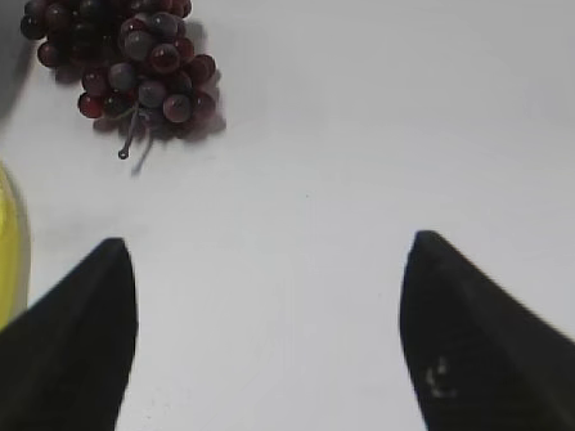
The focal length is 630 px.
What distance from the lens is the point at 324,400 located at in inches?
13.17

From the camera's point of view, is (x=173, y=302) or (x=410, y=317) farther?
(x=173, y=302)

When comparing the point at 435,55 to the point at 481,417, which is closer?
the point at 481,417

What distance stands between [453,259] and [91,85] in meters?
0.342

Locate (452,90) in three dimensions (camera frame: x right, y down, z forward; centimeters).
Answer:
(11.4, -8.7, 43.4)

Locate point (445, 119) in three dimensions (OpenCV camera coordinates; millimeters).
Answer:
(106, -65, 422)

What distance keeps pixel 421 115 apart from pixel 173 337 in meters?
0.216

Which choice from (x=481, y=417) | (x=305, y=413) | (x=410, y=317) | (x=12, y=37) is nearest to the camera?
(x=481, y=417)

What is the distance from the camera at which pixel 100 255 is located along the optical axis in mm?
110

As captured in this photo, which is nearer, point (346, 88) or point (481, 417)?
point (481, 417)

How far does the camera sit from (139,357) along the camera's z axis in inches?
13.65

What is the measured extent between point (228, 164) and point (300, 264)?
8.5cm

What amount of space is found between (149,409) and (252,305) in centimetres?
7.5

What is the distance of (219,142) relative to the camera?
1.366 feet

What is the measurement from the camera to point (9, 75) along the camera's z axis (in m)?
0.451

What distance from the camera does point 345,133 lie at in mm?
418

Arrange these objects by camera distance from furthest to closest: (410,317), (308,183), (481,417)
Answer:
(308,183), (410,317), (481,417)

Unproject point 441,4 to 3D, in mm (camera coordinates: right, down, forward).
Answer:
(119, -162, 477)

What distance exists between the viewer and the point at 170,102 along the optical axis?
0.393 m

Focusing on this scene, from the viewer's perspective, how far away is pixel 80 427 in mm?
93

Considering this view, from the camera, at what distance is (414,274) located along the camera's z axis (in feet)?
0.368
